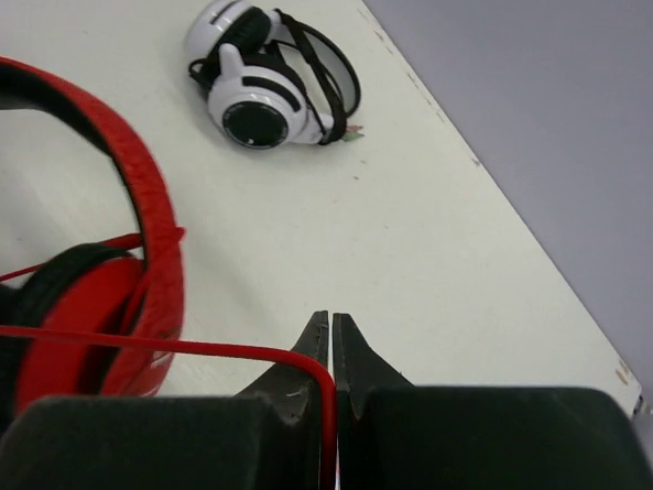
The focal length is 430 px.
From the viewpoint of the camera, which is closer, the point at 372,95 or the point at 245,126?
the point at 245,126

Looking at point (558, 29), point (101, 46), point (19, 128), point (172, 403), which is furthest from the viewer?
point (558, 29)

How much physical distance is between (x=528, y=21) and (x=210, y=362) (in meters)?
0.511

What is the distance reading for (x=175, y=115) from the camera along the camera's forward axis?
17.83 inches

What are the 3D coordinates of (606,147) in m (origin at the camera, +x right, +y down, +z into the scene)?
(0.336, -0.118, 0.509)

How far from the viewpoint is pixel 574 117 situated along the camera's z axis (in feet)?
1.691

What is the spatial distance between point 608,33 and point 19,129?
587 millimetres

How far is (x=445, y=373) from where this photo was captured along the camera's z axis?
20.14 inches

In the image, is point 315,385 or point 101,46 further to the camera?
point 101,46

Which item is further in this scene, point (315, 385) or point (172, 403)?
point (315, 385)

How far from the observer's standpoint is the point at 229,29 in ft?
1.306

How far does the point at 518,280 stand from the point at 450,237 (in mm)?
127

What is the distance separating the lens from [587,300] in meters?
0.646

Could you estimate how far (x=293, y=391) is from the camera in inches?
3.04

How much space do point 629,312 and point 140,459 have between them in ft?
2.414

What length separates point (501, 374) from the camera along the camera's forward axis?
21.60 inches

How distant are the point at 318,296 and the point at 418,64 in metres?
0.382

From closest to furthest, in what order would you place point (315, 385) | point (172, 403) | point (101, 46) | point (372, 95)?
point (172, 403) < point (315, 385) < point (101, 46) < point (372, 95)

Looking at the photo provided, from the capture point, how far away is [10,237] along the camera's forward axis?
361 millimetres

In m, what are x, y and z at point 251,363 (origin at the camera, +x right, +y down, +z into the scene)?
(-0.072, 0.114, 0.418)

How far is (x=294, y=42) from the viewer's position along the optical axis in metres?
0.522

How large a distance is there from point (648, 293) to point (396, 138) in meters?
0.400

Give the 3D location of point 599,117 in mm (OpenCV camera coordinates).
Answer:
(320, -150, 496)
